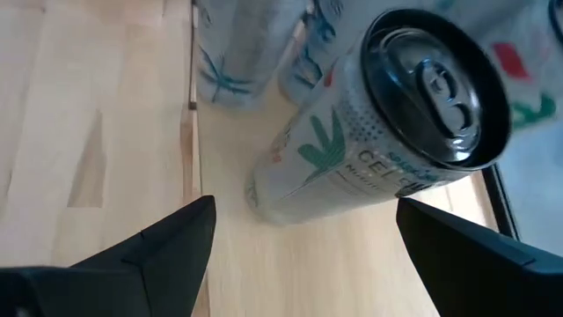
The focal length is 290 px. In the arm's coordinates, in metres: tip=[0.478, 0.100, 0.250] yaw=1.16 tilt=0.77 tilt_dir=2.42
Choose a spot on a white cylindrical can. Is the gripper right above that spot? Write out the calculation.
White cylindrical can: pixel (378, 132)
Where the gripper would land: (258, 234)
Error right in the image ~ 0.009 m
Error up in the image ~ 0.018 m
Image right, in the arm's axes = (cos(yaw), sin(yaw)) = (cos(1.16), sin(1.16)) = (0.399, 0.917)
Image up, in the arm's axes = (-sin(yaw), cos(yaw)) = (-0.917, 0.399)
Move = error right * image right + error up * image up = 0.009 * (0.399, 0.917) + 0.018 * (-0.917, 0.399) = (-0.013, 0.015) m
Goal = tip + move = (0.478, 0.100) + (-0.013, 0.015) = (0.465, 0.115) m
Distance to move = sqrt((-0.013)**2 + 0.015**2) = 0.01985 m
Lined up (within 0.02 m)? 0.01985 < 0.02, so yes
